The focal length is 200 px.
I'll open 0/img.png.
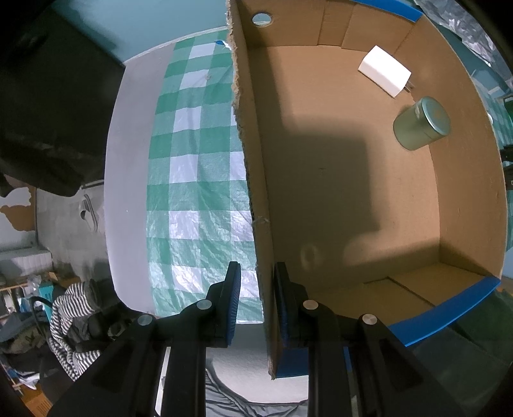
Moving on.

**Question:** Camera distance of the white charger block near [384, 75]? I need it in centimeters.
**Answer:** ~14.4 cm

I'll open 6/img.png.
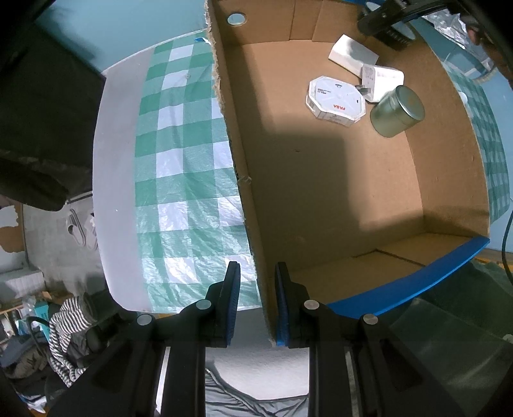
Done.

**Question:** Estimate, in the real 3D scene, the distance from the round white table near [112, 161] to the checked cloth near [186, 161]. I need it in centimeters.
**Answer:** ~11.0 cm

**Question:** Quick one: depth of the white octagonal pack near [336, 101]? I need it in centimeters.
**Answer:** ~16.8 cm

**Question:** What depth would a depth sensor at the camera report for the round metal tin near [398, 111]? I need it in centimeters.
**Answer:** ~13.6 cm

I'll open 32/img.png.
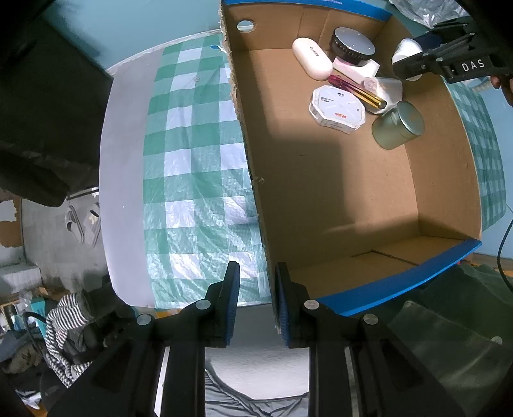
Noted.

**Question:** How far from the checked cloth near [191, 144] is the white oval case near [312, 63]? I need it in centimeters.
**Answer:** ~17.9 cm

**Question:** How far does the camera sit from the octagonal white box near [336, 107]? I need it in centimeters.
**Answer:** ~18.1 cm

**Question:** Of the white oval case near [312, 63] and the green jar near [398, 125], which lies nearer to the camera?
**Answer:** the green jar

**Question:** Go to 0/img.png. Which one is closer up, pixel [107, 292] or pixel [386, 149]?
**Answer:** pixel [386, 149]

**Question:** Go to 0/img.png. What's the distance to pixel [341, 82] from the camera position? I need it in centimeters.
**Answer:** ~17.2 cm

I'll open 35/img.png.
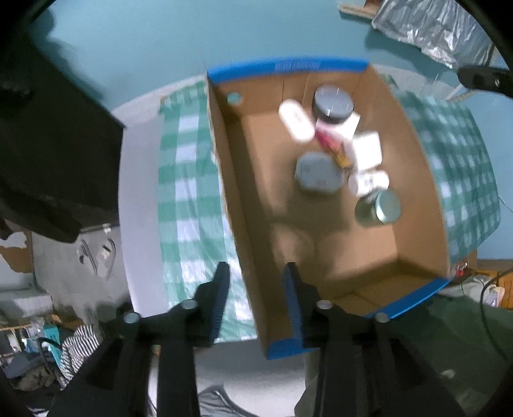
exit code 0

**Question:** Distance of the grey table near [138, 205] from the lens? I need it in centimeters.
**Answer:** ~27.4 cm

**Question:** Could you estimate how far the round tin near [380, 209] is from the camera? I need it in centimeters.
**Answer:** ~19.1 cm

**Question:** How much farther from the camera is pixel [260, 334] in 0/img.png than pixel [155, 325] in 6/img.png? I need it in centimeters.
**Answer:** 12.4 cm

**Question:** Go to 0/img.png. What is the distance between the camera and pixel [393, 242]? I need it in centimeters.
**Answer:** ~17.1 cm

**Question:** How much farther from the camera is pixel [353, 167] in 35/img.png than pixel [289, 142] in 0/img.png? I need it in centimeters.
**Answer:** 6.7 cm

